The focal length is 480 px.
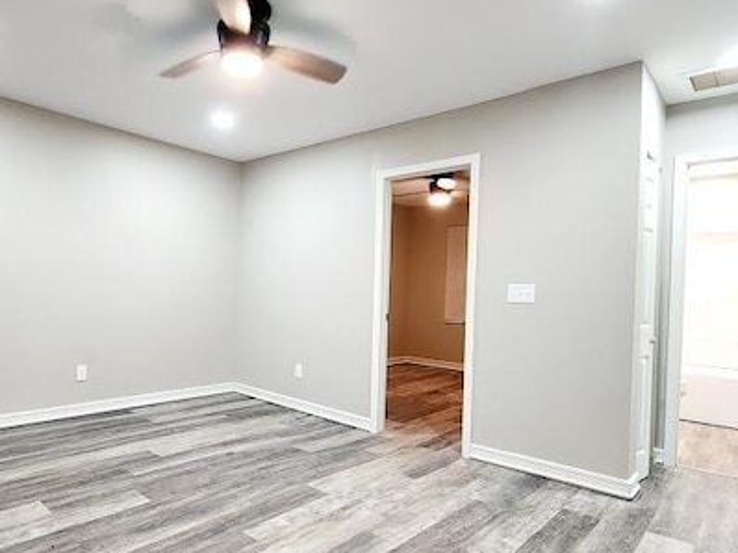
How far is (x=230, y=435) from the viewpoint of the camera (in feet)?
12.5

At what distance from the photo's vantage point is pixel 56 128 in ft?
12.9

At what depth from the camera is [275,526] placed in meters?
2.38

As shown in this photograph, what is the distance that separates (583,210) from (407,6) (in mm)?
1738

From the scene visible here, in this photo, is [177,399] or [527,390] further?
[177,399]

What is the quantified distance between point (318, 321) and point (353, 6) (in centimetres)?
287

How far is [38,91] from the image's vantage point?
3.50 m

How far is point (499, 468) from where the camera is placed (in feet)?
11.7

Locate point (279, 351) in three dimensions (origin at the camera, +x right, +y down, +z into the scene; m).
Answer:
(-1.00, 0.82, 5.06)

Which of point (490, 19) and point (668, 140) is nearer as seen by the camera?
point (490, 19)

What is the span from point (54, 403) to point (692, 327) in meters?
6.79

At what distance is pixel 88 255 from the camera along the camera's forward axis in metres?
4.13

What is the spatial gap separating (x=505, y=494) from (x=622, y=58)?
275 cm

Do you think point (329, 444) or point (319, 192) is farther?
point (319, 192)

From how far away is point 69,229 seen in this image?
13.1 feet

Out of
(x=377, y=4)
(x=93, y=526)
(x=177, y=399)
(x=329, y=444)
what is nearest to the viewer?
(x=93, y=526)

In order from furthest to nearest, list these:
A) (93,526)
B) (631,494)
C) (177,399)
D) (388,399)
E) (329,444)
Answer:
(388,399), (177,399), (329,444), (631,494), (93,526)

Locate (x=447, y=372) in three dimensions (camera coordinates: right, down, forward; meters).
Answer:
(1.16, 1.53, 7.82)

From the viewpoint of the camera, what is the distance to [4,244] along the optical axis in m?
3.57

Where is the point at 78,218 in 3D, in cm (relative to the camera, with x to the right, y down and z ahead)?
(-266, -53, 407)

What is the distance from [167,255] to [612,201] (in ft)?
12.8

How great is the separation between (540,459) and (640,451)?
0.62 m

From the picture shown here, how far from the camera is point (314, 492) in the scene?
284cm
